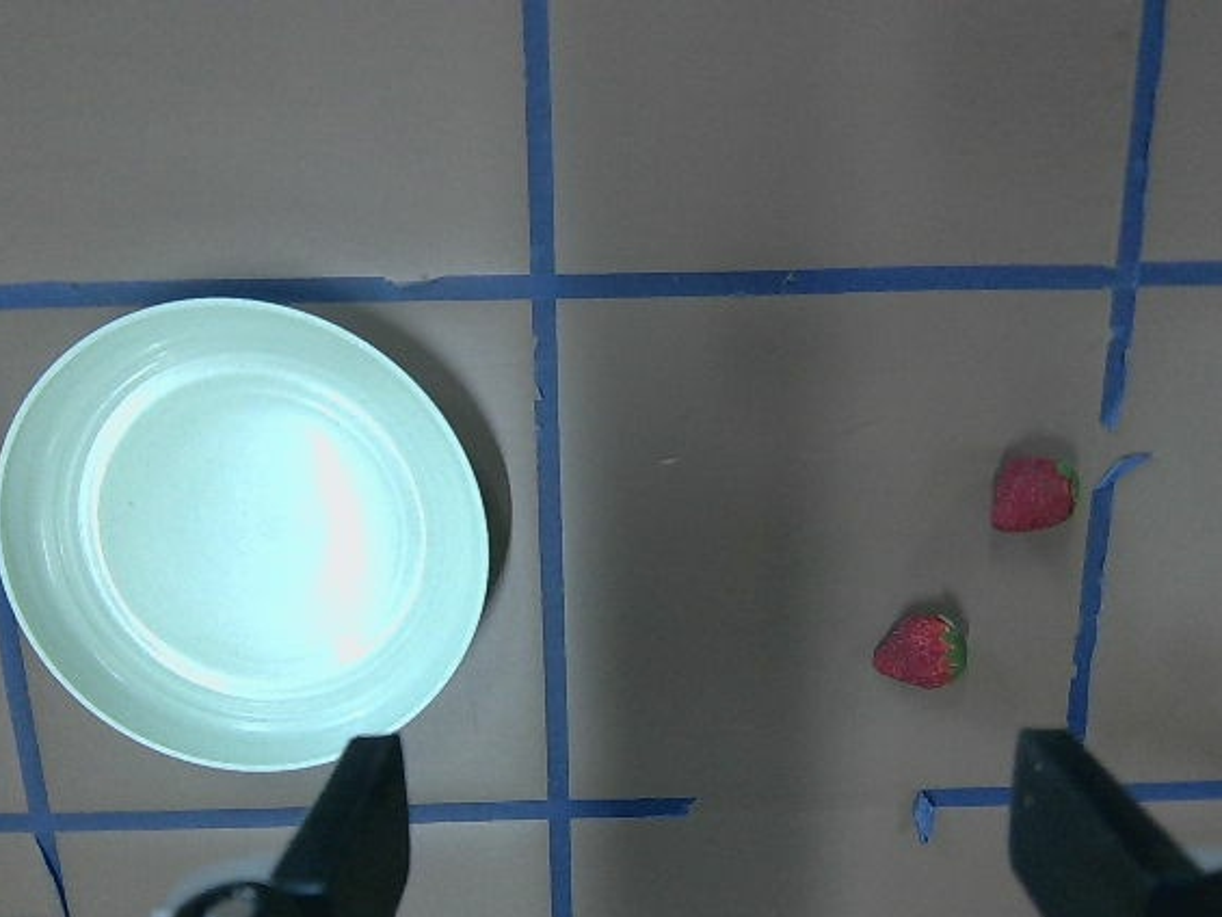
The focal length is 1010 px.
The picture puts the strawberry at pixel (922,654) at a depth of 43.1 centimeters.
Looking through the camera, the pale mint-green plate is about 43.0 centimeters away.
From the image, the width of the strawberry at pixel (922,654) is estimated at 3.7 centimeters.
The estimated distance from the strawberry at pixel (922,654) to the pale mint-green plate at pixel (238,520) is 29.7 centimeters.
